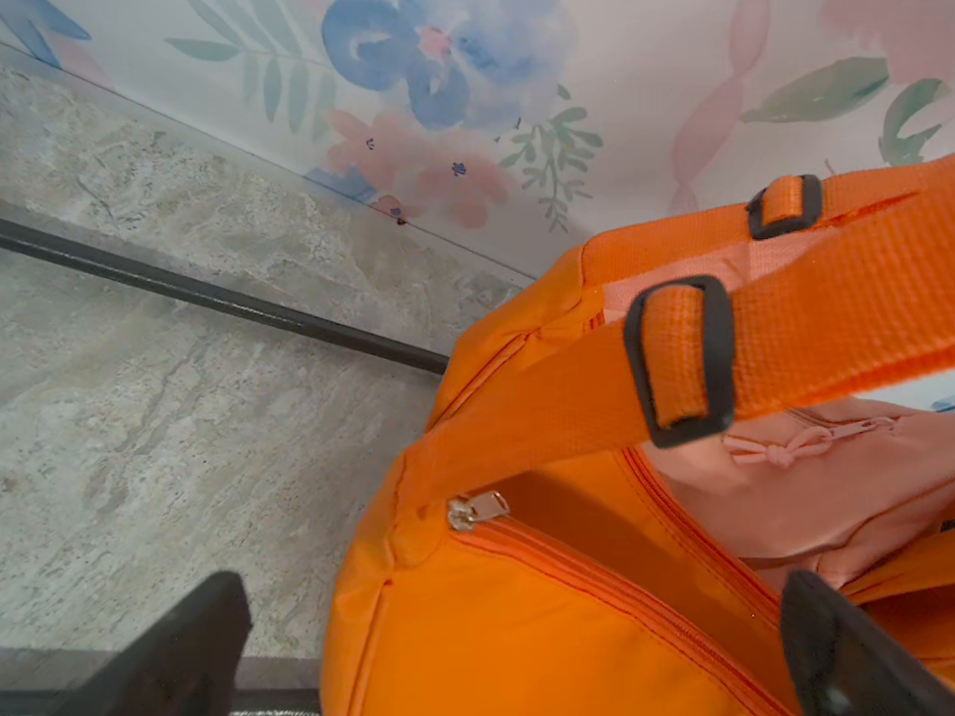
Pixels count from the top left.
* **tool tip to the orange bag @ <564, 628> along axis:** 7 cm
* **the orange bag @ <564, 628> L/R of the gripper:** right
* **Image up/down needed from the gripper's centerline for the orange bag @ <564, 628>:** down
